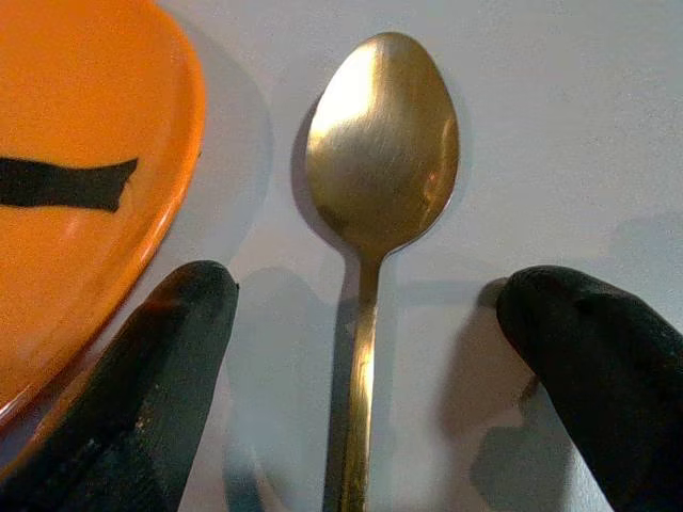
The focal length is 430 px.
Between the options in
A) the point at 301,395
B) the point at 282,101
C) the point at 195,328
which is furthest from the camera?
the point at 282,101

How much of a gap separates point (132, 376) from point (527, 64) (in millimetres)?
126

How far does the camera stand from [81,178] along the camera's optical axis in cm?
11.8

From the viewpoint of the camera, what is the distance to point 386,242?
0.105 meters

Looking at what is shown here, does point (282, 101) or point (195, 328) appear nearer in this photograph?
point (195, 328)

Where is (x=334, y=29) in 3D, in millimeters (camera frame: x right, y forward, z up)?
(-2, 136, 70)

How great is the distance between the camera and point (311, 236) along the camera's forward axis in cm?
11.3

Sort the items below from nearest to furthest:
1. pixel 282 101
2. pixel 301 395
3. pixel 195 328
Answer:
1. pixel 195 328
2. pixel 301 395
3. pixel 282 101

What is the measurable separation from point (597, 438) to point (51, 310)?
11.8cm

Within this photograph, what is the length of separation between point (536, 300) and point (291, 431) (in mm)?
59

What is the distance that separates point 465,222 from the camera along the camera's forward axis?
4.30 inches

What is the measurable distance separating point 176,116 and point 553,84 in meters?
0.104

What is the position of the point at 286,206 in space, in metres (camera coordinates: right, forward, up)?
(-0.015, 0.117, 0.012)

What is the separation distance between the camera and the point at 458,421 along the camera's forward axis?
3.67 inches

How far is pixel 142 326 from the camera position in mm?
70

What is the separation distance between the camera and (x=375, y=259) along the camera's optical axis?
10.5cm

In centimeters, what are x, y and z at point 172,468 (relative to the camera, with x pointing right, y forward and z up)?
(-2.7, 6.7, -3.4)

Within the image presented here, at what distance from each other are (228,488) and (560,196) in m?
0.104

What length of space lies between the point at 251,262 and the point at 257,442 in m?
0.043

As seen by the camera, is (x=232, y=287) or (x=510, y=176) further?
(x=510, y=176)

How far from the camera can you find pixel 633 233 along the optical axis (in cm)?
10.3

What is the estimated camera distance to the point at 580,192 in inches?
4.28
